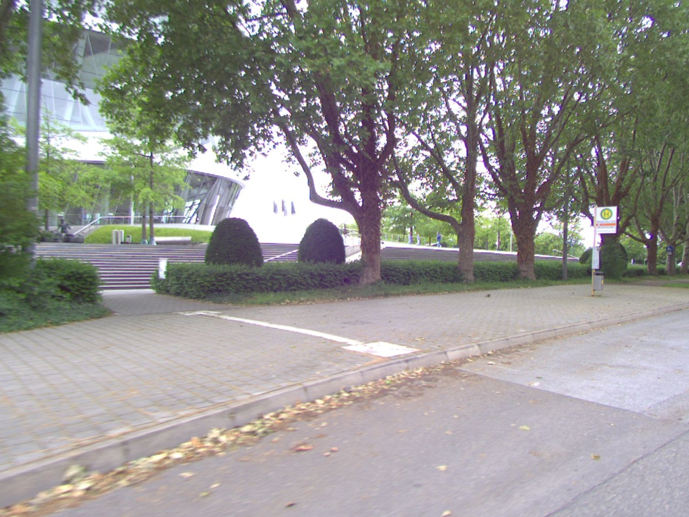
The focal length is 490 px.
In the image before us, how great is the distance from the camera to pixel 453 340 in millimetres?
7930

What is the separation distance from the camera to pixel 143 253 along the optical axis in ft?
86.4

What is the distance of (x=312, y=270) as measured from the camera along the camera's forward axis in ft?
56.9

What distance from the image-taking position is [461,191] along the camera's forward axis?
77.7 ft

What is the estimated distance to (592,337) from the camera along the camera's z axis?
32.4 ft

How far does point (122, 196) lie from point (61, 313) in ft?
87.9

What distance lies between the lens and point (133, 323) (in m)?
8.94

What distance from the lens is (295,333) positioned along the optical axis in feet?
26.4

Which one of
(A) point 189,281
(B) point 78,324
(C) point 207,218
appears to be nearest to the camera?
(B) point 78,324

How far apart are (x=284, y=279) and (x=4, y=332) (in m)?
9.43

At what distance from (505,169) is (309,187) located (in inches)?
681

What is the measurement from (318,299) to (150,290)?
6.65 m

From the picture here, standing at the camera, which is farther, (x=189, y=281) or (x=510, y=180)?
(x=510, y=180)

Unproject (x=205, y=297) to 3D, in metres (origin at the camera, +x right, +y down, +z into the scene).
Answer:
(-4.12, 1.10, 14.33)

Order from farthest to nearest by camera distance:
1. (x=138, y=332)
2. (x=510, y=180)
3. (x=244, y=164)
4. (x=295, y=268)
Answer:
1. (x=510, y=180)
2. (x=244, y=164)
3. (x=295, y=268)
4. (x=138, y=332)

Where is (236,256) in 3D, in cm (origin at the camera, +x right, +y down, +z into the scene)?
(-361, -7, 1621)

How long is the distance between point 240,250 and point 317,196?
3.82 metres

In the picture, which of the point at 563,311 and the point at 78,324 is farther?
the point at 563,311

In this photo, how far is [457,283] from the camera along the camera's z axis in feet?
73.4

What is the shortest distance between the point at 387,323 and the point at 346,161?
34.3 ft

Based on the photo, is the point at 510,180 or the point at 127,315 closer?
the point at 127,315

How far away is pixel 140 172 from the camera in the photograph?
33.7 m

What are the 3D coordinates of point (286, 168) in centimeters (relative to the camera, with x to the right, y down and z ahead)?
(-292, -430, 2417)
